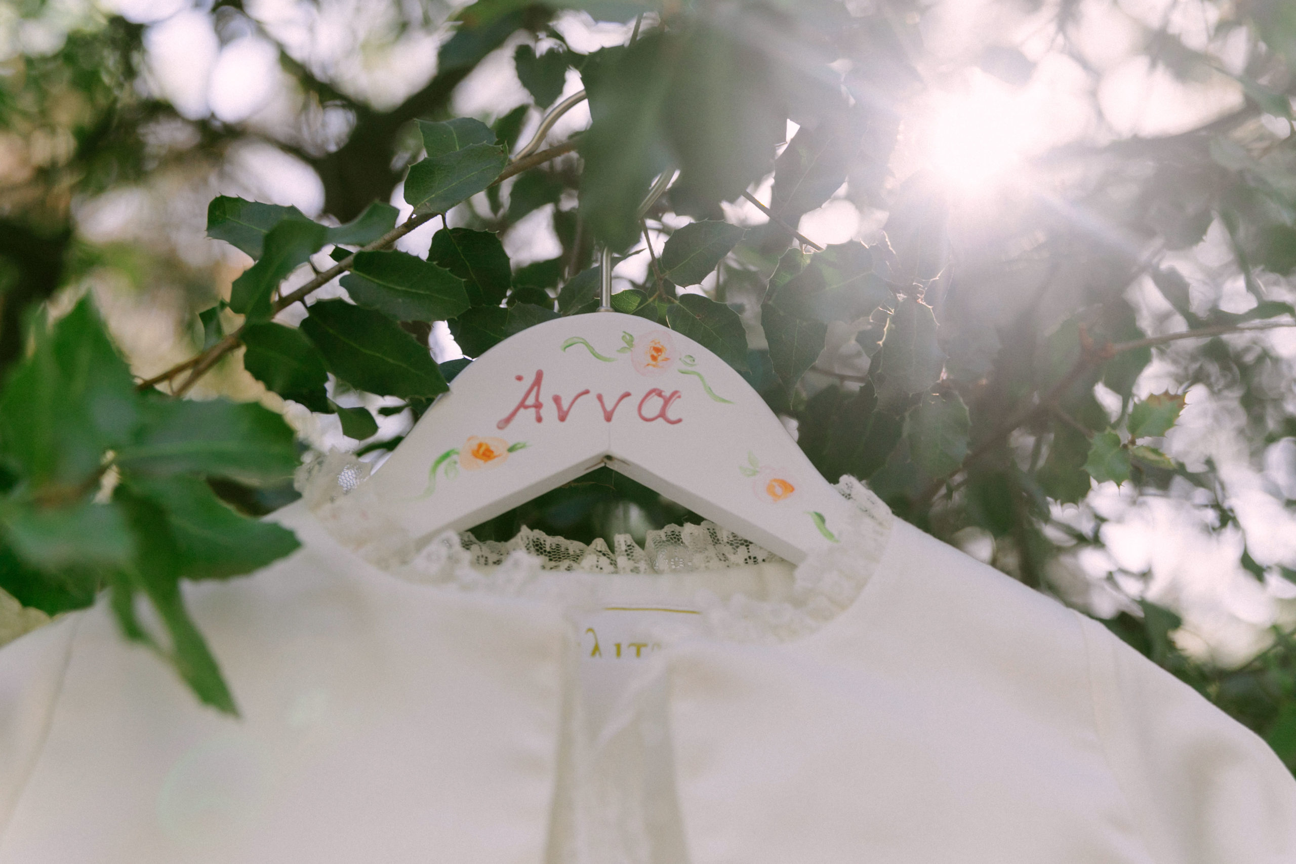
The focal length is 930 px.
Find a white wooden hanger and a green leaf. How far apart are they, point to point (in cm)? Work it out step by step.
White wooden hanger: at (607, 424), depth ≈ 36.7 cm
Green leaf: at (165, 600), depth ≈ 23.6 cm
Gap in the image plane ≈ 11.6 cm
Depth gap = 36.7 − 23.6 = 13.1 cm
Straight-line distance = √(gap in the image plane² + depth gap²) = √(11.6² + 13.1²) = 17.5 cm
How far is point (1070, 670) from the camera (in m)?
0.351
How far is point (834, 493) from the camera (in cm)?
38.3
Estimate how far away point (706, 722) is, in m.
0.332
